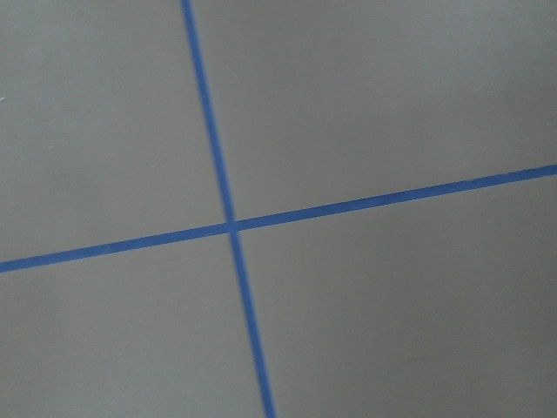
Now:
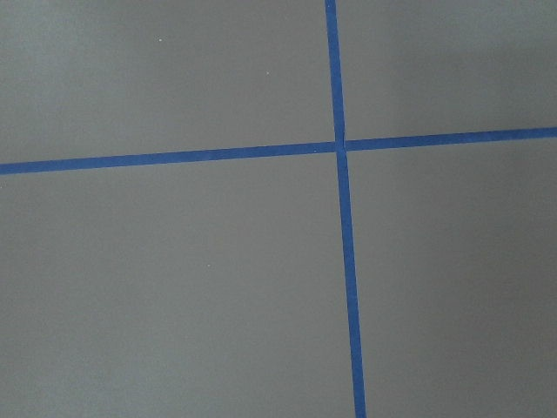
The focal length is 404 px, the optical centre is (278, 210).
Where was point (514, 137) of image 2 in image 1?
[397, 199]
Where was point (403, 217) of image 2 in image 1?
[298, 288]
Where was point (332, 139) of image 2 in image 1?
[223, 221]
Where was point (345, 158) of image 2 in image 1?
[237, 236]
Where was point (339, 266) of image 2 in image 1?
[242, 343]
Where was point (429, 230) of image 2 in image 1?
[325, 299]
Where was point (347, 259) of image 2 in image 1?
[249, 335]
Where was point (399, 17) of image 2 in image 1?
[274, 99]
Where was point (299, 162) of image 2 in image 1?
[194, 246]
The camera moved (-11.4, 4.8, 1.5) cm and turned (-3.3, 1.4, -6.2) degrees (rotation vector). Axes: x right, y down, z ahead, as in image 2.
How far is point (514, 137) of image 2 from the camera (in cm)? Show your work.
Same point in image 1: (397, 199)
Lens distortion: small
Without the rotation = (397, 199) rotated by (3.3, -1.4, 6.2) degrees = (388, 188)
Parallax in x = 388 - 514 = -126 px
Pixels from centre = 388 - 278 = 110 px
Depth = (focal length * move right - pixels from centre * move ahead) / parallax = (404 * (-11.4) - 110 * 1.5) / (-126) = (-4605.6 - 165) / (-126) = -4770.6 / (-126) = 37.9 cm
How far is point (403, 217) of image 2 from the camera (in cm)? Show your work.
Same point in image 1: (298, 288)
Lens distortion: small
Without the rotation = (298, 288) rotated by (3.3, -1.4, 6.2) degrees = (281, 265)
Parallax in x = 281 - 403 = -122 px
Pixels from centre = 281 - 278 = 3 px
Depth = (focal length * move right - pixels from centre * move ahead) / parallax = (404 * (-11.4) - 3 * 1.5) / (-122) = (-4605.6 - 4.5) / (-122) = -4610.1 / (-122) = 37.8 cm
